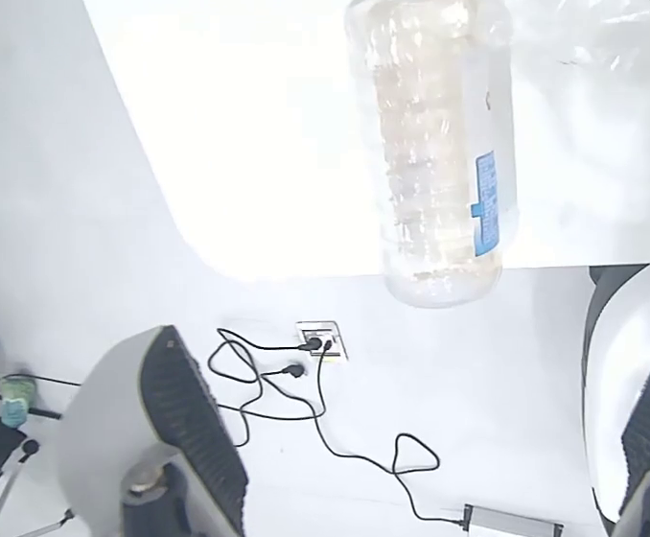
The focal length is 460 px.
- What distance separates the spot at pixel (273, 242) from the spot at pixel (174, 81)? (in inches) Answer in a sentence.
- Going straight from the spot at pixel (273, 242) to the spot at pixel (174, 81) covers 4.4 inches.
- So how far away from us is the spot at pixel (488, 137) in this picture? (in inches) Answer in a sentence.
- Judging by eye, the spot at pixel (488, 137) is 8.5 inches from the camera.
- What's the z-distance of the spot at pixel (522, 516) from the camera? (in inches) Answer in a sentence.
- Judging by eye, the spot at pixel (522, 516) is 44.2 inches from the camera.
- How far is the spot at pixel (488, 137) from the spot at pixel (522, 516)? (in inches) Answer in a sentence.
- The Euclidean distance from the spot at pixel (488, 137) to the spot at pixel (522, 516) measures 49.9 inches.
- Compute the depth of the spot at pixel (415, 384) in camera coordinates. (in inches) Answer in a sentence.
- Looking through the camera, the spot at pixel (415, 384) is about 43.2 inches away.
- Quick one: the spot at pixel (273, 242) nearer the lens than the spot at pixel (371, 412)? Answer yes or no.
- yes
